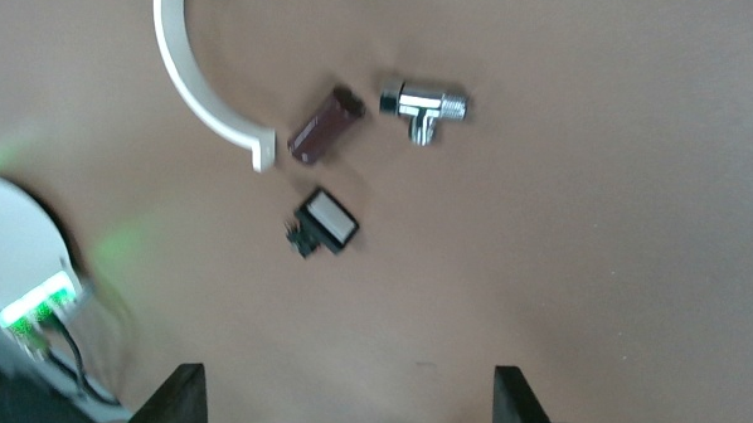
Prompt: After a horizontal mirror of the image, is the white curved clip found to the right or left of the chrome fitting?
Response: right

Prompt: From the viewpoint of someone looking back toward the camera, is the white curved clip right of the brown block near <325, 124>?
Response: yes

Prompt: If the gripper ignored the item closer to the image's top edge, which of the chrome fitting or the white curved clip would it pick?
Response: the chrome fitting

